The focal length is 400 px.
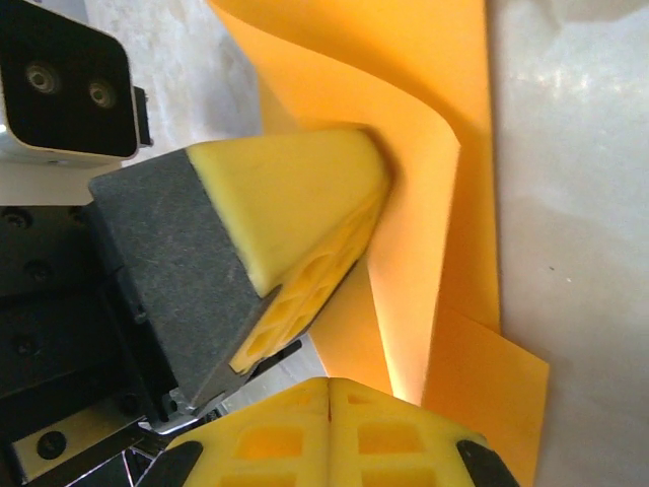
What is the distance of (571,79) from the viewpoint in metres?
0.063

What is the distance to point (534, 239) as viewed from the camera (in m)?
0.075

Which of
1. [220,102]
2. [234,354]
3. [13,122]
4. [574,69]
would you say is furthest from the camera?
[220,102]

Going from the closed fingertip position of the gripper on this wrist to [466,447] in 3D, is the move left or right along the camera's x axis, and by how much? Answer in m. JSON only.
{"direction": "right", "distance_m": 0.021}

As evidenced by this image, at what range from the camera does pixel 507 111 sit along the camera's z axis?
7.3 centimetres

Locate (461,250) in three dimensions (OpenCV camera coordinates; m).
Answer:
(0.031, 0.001, 0.089)

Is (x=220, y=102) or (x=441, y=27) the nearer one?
(x=441, y=27)

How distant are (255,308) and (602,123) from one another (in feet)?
0.216

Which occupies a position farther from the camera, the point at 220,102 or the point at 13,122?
the point at 220,102

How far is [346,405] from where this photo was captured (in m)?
0.076

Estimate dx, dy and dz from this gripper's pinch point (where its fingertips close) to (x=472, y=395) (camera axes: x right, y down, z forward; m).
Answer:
(0.036, 0.001, 0.004)

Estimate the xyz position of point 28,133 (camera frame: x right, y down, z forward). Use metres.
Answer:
(-0.083, -0.032, 0.111)

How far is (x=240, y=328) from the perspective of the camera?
0.255 ft

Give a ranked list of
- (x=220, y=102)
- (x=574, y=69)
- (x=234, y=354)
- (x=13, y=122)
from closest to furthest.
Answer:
(x=574, y=69) → (x=234, y=354) → (x=13, y=122) → (x=220, y=102)

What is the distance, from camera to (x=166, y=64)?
0.233m

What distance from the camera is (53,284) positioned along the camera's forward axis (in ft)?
0.316

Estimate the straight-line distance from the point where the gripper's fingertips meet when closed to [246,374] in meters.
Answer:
0.024

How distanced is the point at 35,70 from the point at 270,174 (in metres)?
0.088

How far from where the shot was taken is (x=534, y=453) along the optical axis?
8.6 cm

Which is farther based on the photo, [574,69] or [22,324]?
[22,324]

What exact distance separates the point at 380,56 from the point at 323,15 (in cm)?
2.5

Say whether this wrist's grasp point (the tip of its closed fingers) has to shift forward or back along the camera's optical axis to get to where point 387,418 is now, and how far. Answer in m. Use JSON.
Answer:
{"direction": "back", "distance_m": 0.022}

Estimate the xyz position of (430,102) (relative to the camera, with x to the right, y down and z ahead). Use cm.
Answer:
(2.2, -3.1, 8.4)

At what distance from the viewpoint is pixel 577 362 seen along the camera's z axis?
0.074 meters

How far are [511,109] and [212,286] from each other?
66 millimetres

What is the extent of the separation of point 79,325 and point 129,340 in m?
0.012

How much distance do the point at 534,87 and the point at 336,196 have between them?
0.133 feet
